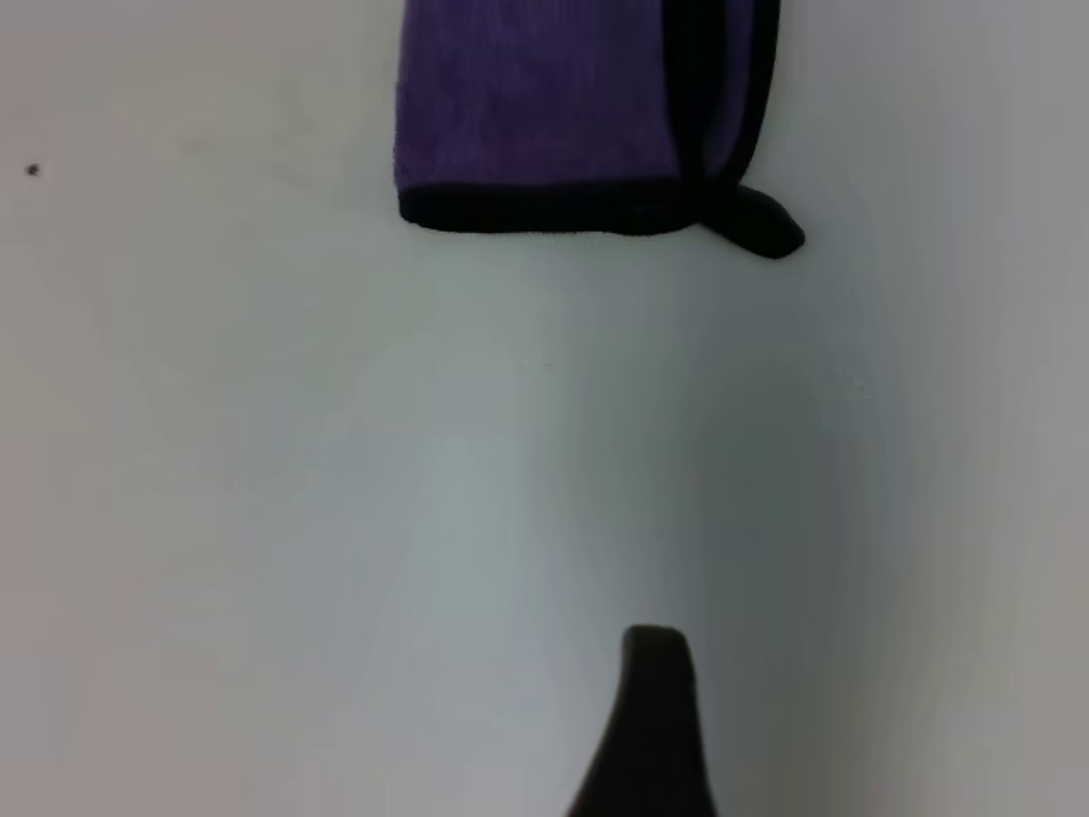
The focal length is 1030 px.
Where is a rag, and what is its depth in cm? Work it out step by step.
Position in the image: (545, 102)
Endpoints: (395, 129), (759, 129)
Size in pixels = 759 - 395 = 364 px
True size ≈ 11.6 cm
Distance from the camera = focal length * true size / size in pixels = 1030 * 11.6 / 364 = 32.8 cm
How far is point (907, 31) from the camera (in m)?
0.343
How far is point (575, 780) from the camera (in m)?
0.339
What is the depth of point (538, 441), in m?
0.340
